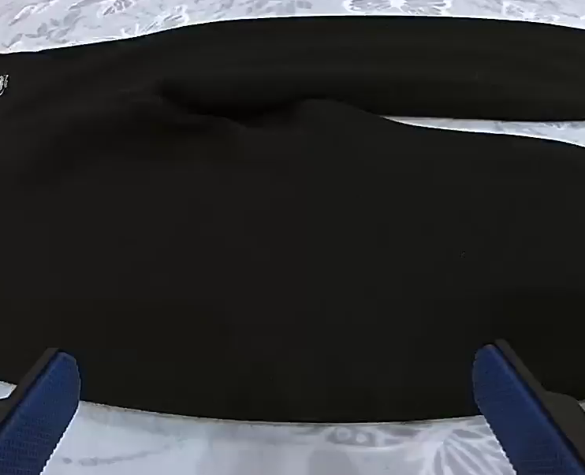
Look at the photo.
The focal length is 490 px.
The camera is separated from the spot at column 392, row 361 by 21.2 cm.
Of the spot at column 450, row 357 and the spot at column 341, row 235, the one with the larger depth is the spot at column 341, row 235.
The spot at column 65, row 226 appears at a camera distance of 27.0 cm.
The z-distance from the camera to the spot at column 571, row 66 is 36.9 cm.
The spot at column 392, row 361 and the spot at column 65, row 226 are 20.0 cm apart.
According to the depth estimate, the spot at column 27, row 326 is 22.7 cm from the camera.
